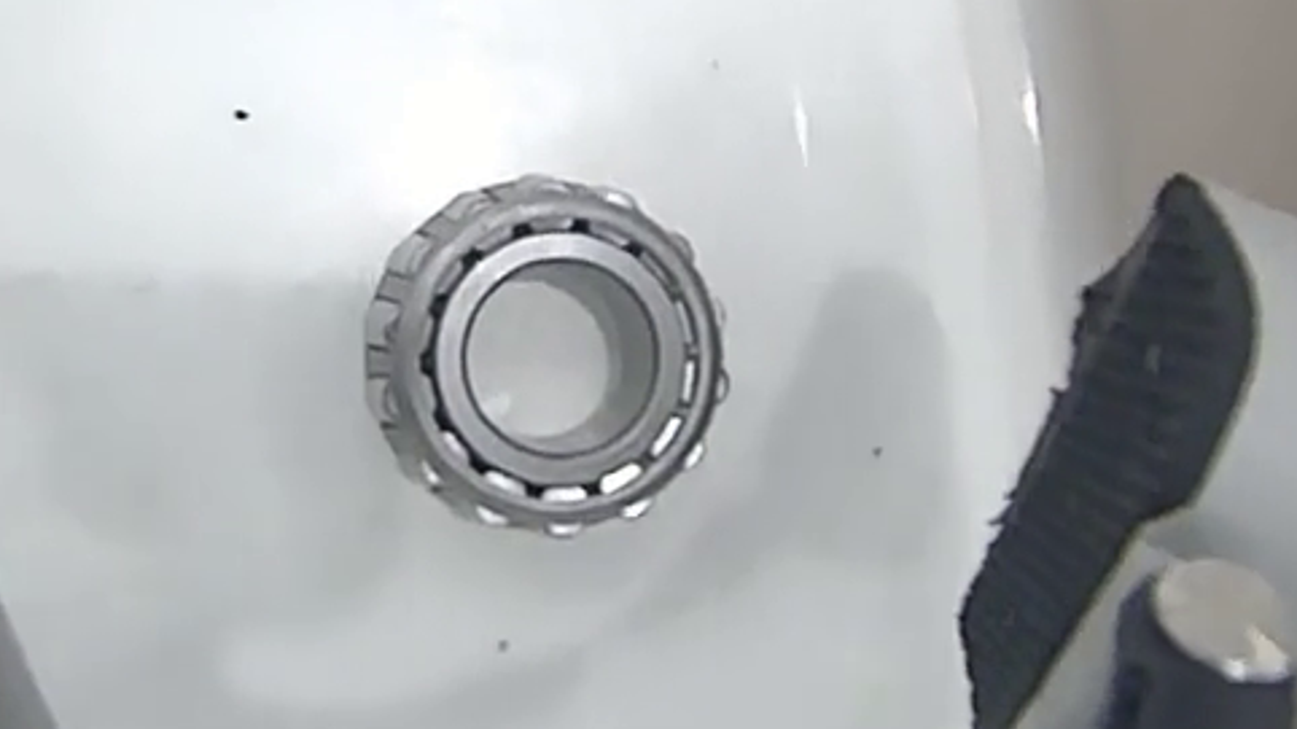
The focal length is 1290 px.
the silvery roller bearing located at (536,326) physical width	0.04 metres
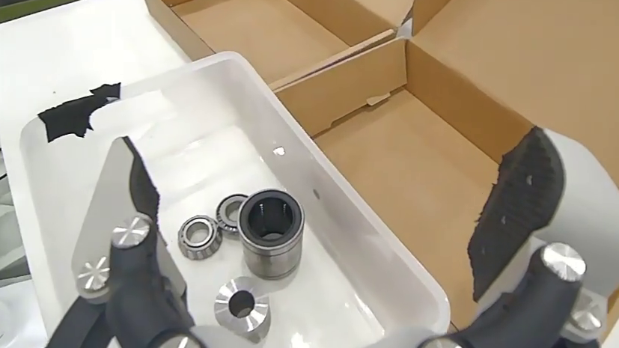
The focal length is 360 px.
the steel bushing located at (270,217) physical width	0.05 metres
